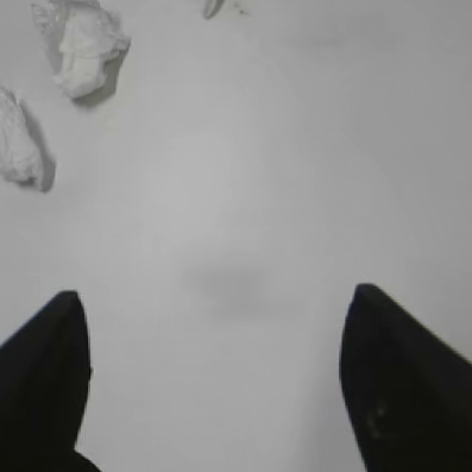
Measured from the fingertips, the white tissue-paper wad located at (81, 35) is 0.261 metres away.
